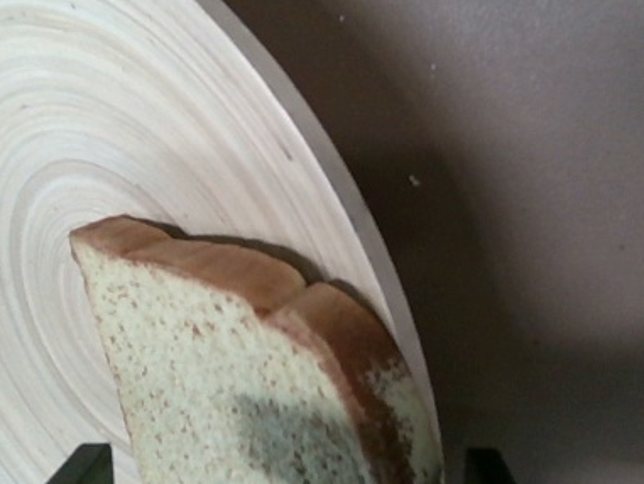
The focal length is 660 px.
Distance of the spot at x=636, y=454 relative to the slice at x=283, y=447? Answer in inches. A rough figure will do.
4 inches.
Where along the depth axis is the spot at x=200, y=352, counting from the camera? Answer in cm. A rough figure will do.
18 centimeters.
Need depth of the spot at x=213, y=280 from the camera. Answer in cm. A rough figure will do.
16 centimeters.
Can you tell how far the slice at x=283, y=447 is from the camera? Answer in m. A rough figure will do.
0.16 meters.
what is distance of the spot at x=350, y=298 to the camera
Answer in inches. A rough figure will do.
6 inches.
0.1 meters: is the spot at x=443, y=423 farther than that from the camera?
Yes.
